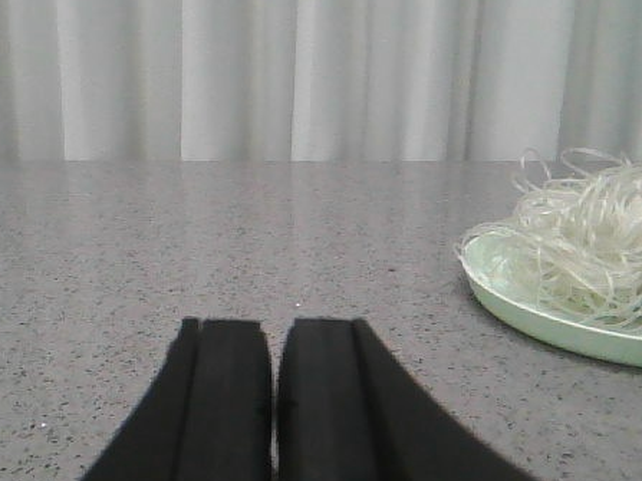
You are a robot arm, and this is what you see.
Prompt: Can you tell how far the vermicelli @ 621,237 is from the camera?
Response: 0.380 m

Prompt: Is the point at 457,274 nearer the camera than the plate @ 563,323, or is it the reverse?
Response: the plate @ 563,323

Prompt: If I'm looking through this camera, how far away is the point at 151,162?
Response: 0.776 m

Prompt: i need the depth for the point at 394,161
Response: 0.805 m

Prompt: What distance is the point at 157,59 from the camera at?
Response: 0.765 m

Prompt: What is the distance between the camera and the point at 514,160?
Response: 0.825 m

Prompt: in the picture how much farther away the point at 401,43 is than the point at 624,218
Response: 0.395 m

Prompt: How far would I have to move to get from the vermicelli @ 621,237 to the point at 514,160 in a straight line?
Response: 0.459 m

